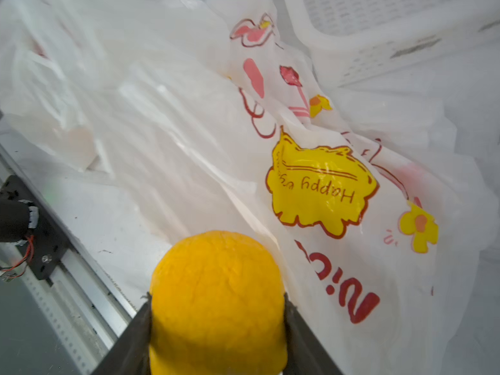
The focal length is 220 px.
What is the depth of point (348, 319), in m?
0.133
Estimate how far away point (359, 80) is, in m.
0.260
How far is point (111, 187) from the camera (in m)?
0.338
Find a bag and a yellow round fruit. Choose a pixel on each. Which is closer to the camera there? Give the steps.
Bag: pixel (317, 185), depth: about 14.7 cm
Yellow round fruit: pixel (219, 298), depth: about 7.9 cm
Compare the depths: 7.9 < 14.7
Answer: yellow round fruit
